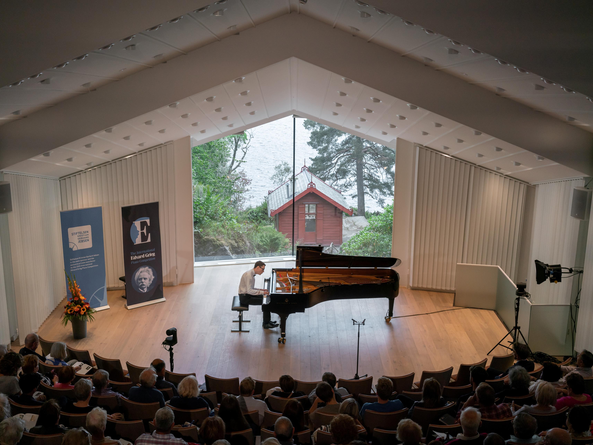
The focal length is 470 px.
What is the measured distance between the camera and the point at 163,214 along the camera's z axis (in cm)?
1051

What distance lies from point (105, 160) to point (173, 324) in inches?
144

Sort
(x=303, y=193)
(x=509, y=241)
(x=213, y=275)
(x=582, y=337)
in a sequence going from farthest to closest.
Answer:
(x=303, y=193), (x=213, y=275), (x=509, y=241), (x=582, y=337)

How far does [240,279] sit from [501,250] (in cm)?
572

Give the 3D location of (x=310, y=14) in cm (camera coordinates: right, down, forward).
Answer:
(19, -295, 661)

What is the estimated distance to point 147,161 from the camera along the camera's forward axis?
10154 millimetres

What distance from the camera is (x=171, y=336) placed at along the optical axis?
20.1ft

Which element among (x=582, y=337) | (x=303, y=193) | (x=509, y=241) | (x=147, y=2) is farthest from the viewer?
(x=303, y=193)

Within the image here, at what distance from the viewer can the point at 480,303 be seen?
9.30 meters

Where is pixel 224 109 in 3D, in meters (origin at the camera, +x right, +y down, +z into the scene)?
(-1.38, -2.16, 8.91)

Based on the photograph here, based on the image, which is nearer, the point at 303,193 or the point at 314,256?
the point at 314,256

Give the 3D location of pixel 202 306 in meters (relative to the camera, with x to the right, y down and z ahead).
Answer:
(-1.91, 1.70, 9.47)

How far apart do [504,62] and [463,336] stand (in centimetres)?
498

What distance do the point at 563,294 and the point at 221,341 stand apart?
5715 mm

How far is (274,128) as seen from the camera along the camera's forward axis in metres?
15.0

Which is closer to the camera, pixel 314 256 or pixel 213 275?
pixel 314 256

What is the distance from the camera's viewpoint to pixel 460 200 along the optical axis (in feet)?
32.7

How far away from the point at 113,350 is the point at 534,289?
753cm

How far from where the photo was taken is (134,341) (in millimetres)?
7774

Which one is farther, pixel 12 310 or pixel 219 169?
pixel 219 169

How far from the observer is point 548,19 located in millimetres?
4334

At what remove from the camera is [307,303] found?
7.50 metres

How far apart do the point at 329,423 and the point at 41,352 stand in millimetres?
5118
